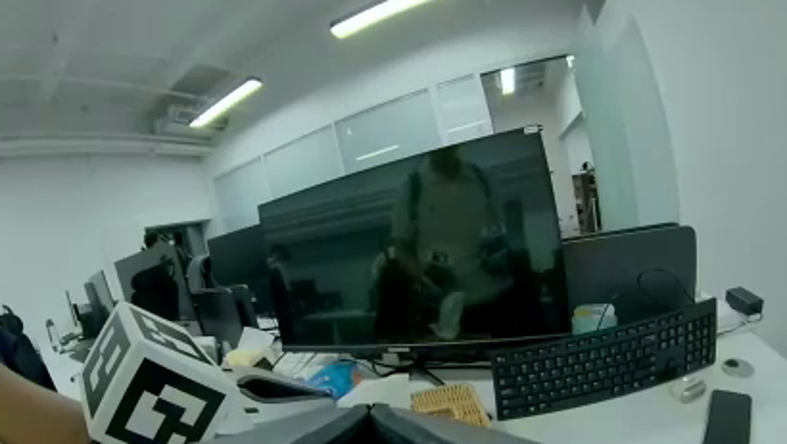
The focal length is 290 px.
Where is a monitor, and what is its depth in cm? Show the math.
Pixel: (434, 252)
Edge pixels: (394, 163), (438, 358)
Size in pixels = √((438 - 394)² + (358 - 163)²) = 200 px
True size ≈ 37.0 cm
Depth = focal length × true size / size in pixels = 290 × 37.0 / 200 = 53.6 cm
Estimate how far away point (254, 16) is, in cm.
235.4
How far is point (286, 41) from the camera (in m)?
2.907
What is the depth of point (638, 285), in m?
0.429
